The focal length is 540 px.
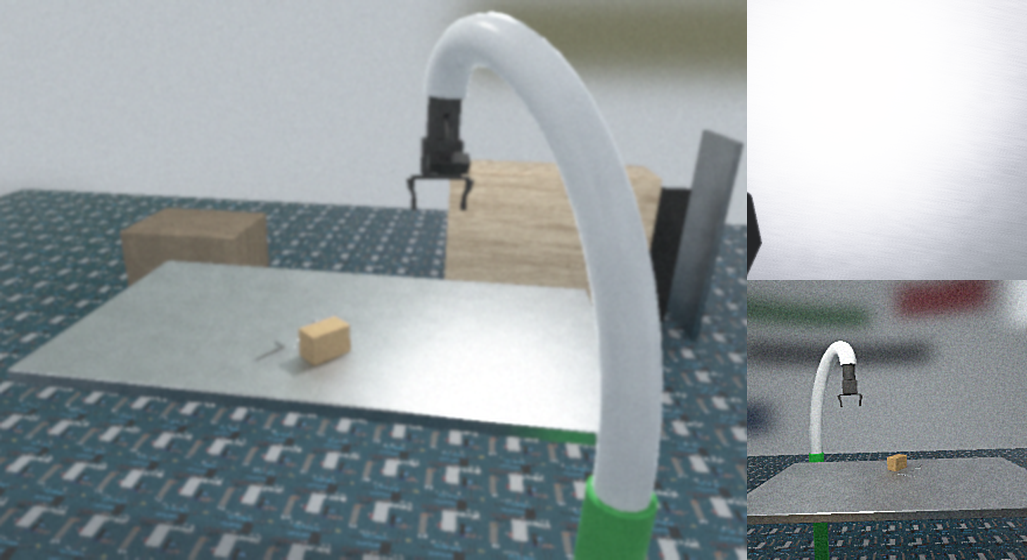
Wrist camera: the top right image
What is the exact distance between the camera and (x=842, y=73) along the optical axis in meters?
0.434

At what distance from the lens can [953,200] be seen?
48.9cm

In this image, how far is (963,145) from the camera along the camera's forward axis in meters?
0.457

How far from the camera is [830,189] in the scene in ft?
1.631

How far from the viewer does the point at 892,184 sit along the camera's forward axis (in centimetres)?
48.7

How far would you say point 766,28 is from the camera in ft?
1.381

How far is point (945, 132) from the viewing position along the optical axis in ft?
1.485

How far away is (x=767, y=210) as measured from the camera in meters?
0.517
